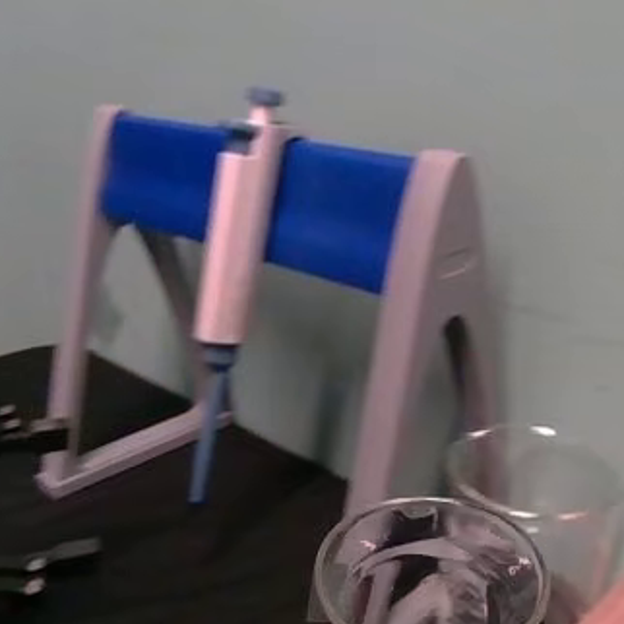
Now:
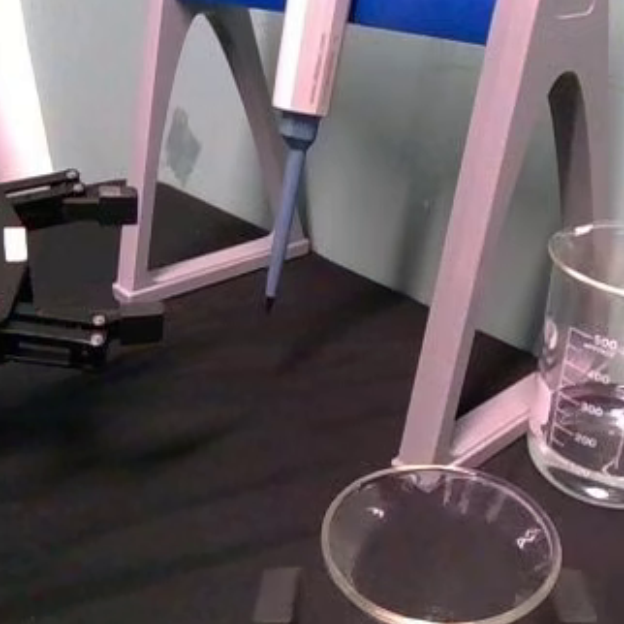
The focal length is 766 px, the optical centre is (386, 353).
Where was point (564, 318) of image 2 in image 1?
hidden
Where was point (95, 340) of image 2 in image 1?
[34, 586]
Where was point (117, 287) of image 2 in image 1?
[43, 477]
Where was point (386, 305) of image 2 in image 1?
[306, 481]
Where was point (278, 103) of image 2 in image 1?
[199, 334]
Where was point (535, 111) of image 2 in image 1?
[427, 352]
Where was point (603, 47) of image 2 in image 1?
[483, 289]
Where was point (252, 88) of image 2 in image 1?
[174, 284]
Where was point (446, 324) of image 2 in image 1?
hidden
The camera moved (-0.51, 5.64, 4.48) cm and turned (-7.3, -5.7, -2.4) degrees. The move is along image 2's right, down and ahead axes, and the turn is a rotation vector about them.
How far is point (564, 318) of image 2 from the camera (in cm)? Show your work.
In image 1: hidden, so can't triangulate
Estimated depth: about 34.5 cm
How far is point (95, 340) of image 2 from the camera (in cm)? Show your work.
In image 1: (34, 586)
Lens distortion: small
Corrected for the turn = (34, 586) rotated by (7.3, 5.7, 2.4) degrees = (124, 464)
Shift in y = 464 - 340 = 124 px
Pixels from centre = 464 - 353 = 111 px
Depth = (focal length * move down - pixels from centre * move ahead) / shift = (766 * 5.64 - 111 * 4.48) / 124 = (4320.24 - 497.28) / 124 = 3822.96 / 124 = 30.8 cm
